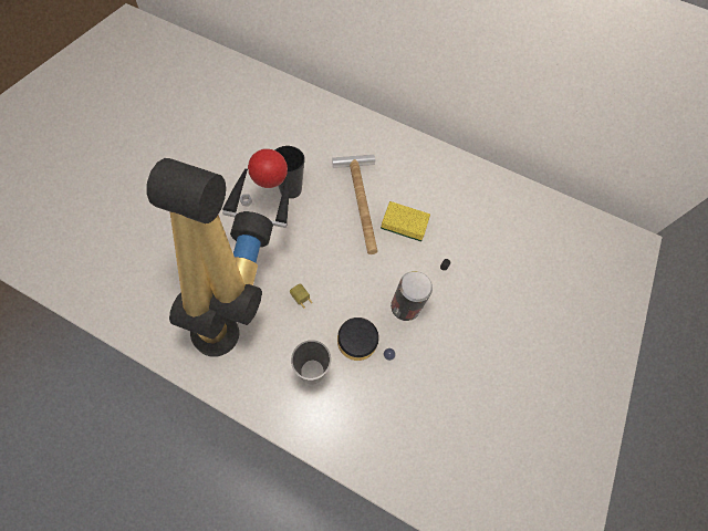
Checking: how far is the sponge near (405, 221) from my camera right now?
97.9 cm.
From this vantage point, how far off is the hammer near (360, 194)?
101.0 cm.
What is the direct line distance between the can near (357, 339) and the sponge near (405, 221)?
31.3 cm.
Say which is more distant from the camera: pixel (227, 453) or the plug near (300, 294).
Pixel (227, 453).
